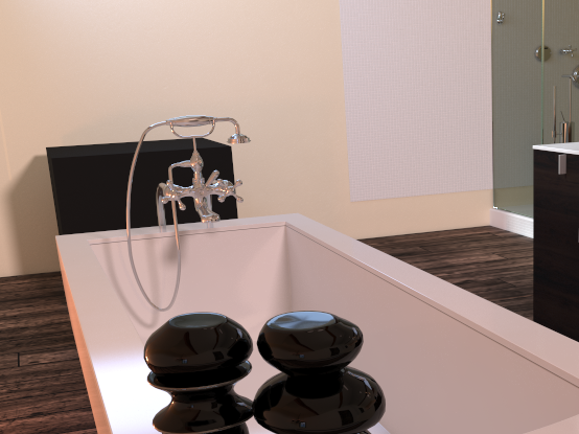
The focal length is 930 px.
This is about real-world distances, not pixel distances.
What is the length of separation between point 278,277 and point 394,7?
351cm

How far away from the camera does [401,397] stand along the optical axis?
2121 millimetres

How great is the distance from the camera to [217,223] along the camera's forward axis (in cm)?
309

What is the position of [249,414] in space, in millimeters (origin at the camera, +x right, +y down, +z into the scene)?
(-47, 231, 1079)

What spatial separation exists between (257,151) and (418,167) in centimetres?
113

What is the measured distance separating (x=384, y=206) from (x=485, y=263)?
3.81ft

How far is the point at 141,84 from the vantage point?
18.9ft

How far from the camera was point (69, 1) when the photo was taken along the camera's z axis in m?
5.59

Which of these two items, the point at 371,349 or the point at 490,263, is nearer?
the point at 371,349

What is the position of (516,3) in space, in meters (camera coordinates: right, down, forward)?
(1.46, -1.37, 5.96)

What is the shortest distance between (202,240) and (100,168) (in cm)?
181

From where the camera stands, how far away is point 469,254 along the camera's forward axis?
5557mm

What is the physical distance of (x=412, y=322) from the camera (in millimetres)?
2037

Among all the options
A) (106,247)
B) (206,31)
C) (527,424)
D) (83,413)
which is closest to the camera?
(527,424)

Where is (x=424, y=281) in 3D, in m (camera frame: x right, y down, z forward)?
(0.31, 0.15, 2.08)

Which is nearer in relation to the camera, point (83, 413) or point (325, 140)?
point (83, 413)

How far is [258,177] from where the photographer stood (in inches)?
237

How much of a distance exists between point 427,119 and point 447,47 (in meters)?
0.49

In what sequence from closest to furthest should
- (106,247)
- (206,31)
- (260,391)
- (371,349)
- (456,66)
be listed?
(260,391) < (371,349) < (106,247) < (206,31) < (456,66)

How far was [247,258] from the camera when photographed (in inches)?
119

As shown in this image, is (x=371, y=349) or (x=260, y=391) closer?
(x=260, y=391)

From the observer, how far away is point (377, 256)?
2395 millimetres

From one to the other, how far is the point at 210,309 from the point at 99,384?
4.82ft
